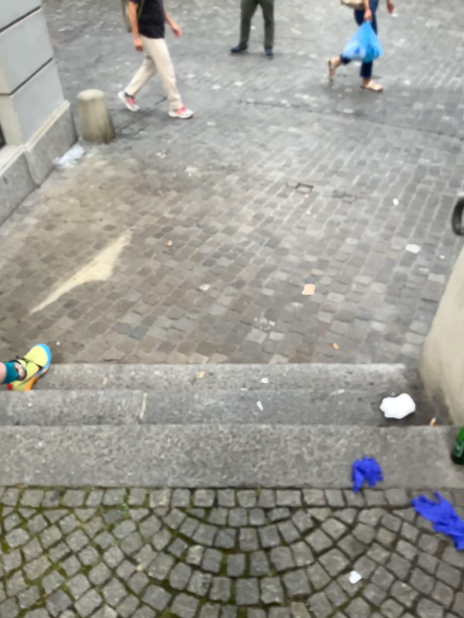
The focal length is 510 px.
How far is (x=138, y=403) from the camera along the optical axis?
2.11 metres

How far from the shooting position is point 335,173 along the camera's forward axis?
4426mm

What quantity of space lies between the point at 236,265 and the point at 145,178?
1589mm

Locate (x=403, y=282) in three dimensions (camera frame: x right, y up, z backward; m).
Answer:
(1.08, 0.13, -3.17)

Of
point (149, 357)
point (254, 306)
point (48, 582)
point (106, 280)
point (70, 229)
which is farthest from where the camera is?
point (70, 229)

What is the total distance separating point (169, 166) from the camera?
4.63 m

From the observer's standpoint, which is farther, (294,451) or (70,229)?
(70,229)

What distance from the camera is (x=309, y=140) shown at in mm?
4996

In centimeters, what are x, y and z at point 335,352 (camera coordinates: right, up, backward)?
(55, -26, -264)

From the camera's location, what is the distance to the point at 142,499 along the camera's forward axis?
5.20 ft

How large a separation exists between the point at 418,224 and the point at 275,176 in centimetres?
131

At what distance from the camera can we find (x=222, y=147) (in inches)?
194

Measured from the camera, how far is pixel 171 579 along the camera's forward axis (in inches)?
54.6

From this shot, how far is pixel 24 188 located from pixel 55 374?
7.34 ft

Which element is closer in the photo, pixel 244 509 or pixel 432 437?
pixel 244 509

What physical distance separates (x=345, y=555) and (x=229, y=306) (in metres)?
1.75

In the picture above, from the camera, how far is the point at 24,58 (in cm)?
411

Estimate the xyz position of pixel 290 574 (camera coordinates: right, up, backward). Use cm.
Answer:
(16, -75, -138)

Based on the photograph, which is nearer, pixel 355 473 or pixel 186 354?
pixel 355 473

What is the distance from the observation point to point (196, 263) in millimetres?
3361

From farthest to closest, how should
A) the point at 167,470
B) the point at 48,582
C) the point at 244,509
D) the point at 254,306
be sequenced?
1. the point at 254,306
2. the point at 167,470
3. the point at 244,509
4. the point at 48,582

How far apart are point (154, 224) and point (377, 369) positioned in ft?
6.76

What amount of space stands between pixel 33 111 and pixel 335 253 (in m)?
2.79
